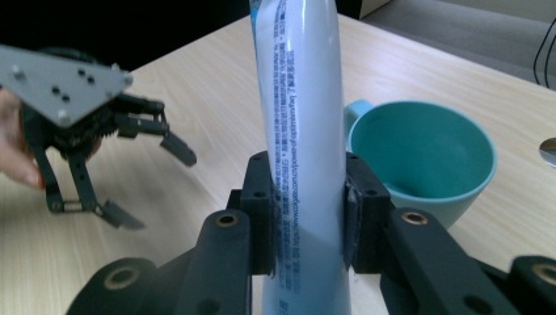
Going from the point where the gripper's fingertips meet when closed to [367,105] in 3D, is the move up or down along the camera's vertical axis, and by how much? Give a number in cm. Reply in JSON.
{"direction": "up", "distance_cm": 4.8}

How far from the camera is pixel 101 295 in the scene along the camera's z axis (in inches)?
2.03

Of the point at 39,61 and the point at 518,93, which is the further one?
the point at 518,93

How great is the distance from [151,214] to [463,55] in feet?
5.510

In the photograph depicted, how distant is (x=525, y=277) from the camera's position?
0.180ft

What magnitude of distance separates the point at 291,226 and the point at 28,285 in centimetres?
32.6

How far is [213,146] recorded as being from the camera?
0.358m

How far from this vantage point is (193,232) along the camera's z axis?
0.281 meters

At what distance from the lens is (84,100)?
206mm

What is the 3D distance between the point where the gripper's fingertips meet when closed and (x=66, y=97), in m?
0.187

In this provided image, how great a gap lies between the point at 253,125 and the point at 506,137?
0.281 metres

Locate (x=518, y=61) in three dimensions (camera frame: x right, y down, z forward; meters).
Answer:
(1.085, -0.432, 1.274)

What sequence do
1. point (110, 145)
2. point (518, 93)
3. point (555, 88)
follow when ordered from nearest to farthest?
point (518, 93)
point (110, 145)
point (555, 88)

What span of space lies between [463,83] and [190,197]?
360mm

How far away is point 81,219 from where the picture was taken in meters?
0.315

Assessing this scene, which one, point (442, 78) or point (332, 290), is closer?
point (332, 290)

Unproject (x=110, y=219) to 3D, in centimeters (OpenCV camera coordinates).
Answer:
(-13.9, 5.2, 23.5)

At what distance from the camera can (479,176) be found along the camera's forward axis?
7.15 inches

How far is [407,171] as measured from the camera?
0.822 ft

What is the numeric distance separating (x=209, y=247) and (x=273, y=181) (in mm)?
32

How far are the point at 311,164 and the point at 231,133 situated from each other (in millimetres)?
296

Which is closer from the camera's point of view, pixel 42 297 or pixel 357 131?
pixel 357 131

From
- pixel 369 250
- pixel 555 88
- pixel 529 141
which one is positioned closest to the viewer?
pixel 369 250

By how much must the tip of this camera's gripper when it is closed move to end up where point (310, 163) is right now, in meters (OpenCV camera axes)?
(0.001, -0.005, -0.030)

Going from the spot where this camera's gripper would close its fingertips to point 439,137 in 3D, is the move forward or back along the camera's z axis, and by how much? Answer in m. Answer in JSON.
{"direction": "forward", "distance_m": 0.100}

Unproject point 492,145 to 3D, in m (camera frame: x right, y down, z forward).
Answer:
(0.129, -0.007, 0.170)

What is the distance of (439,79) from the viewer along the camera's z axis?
369 millimetres
